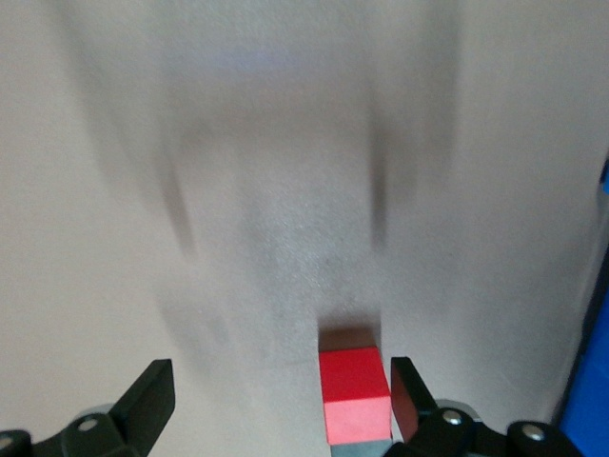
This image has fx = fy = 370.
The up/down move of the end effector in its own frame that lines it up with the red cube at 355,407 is 3.1 cm down.
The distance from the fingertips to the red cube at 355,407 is 4.9 cm.
